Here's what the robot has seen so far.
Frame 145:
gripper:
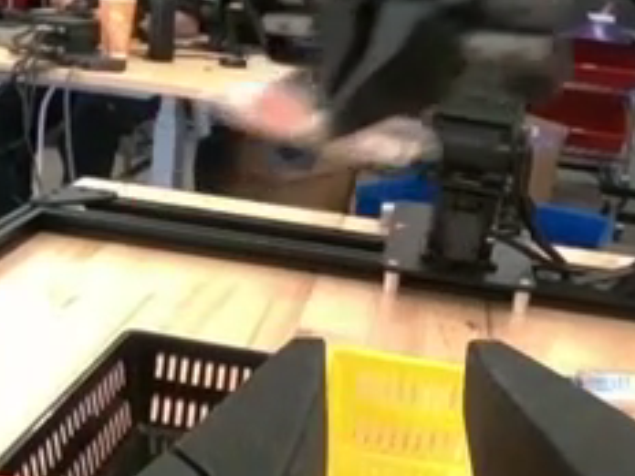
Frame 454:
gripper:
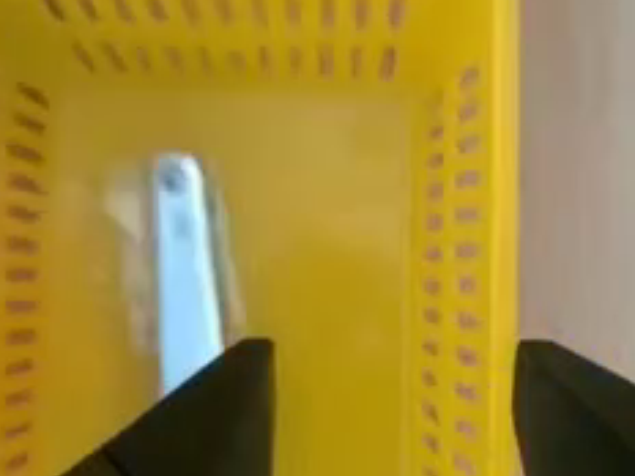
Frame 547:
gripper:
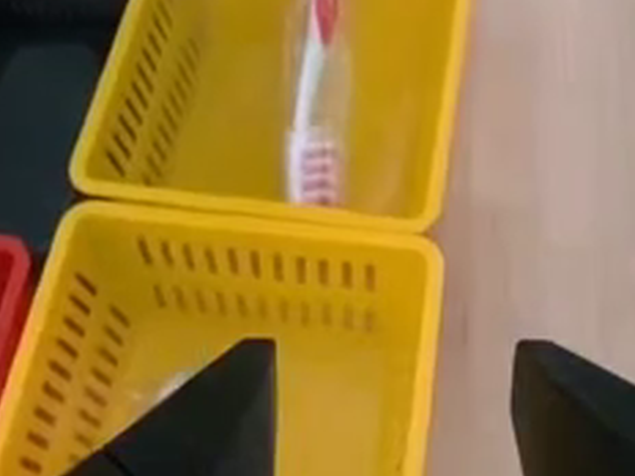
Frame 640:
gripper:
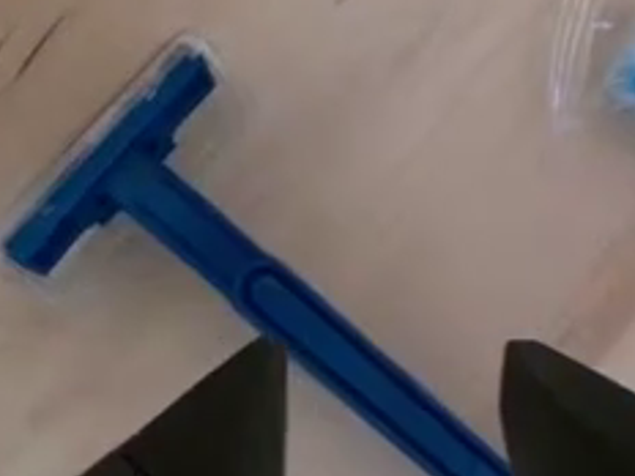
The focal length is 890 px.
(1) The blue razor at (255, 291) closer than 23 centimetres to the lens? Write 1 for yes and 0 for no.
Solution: 1
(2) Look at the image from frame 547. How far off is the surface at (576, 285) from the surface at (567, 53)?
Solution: Approx. 10.1 centimetres
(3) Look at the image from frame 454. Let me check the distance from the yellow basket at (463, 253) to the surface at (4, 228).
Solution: Approx. 9.9 centimetres
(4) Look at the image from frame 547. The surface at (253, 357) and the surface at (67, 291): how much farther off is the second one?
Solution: Approx. 15.8 centimetres
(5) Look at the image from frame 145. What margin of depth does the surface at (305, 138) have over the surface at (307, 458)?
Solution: Approx. 33.9 centimetres
